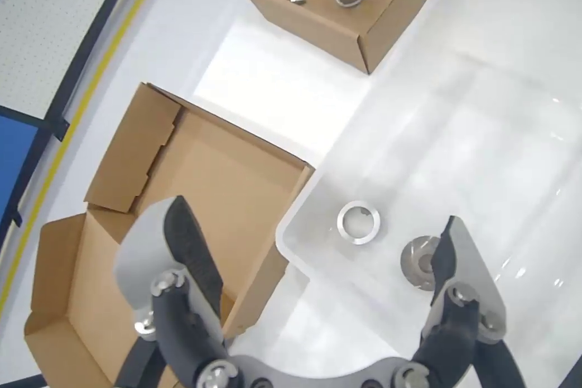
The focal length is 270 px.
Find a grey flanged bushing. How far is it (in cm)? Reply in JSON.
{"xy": [418, 261], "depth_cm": 26.3}
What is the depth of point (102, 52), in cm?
138.0
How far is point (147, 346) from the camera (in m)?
0.081
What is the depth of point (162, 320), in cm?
7.5
